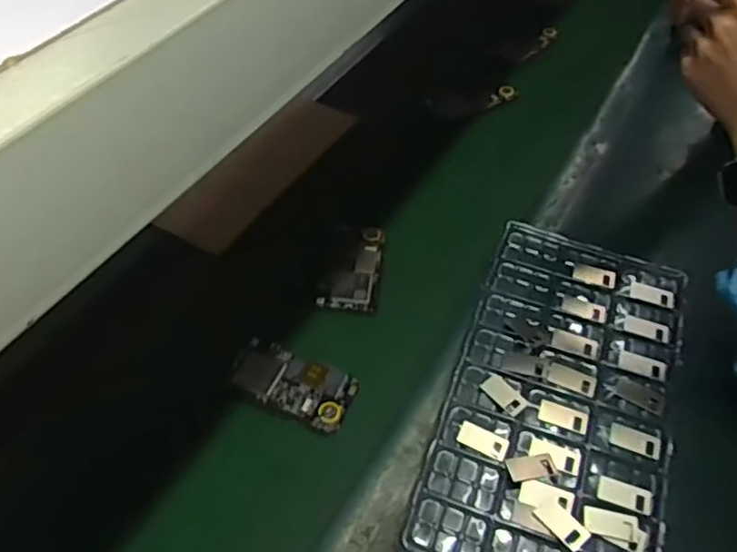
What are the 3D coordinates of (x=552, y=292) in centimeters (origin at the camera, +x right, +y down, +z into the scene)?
(19.3, 1.8, 70.7)

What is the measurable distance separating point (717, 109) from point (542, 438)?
32.0cm

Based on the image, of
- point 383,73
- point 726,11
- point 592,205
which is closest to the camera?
point 726,11

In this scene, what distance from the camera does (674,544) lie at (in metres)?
0.848

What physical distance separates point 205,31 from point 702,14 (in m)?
0.529

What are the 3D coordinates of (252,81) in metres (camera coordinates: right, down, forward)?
(-0.038, -0.064, 0.220)

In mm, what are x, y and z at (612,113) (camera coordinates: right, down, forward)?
(334, -223, 918)

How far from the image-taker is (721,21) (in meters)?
0.540

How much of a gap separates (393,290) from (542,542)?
30.1cm

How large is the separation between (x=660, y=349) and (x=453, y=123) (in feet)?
1.395

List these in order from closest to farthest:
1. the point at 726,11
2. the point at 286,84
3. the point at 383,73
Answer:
the point at 286,84
the point at 726,11
the point at 383,73

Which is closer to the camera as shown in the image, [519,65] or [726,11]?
[726,11]

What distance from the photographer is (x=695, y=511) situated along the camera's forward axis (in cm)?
79.7

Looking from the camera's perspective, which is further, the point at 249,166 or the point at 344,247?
the point at 249,166

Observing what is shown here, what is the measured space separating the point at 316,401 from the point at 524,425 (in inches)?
7.59

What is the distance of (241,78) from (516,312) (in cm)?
52.3

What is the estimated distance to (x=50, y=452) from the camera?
0.619 m

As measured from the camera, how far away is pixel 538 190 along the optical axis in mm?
942

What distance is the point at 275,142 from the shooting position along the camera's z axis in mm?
858

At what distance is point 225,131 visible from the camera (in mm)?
216

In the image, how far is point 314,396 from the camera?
2.069 feet

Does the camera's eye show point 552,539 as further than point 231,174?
No

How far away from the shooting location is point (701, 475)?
2.458 feet
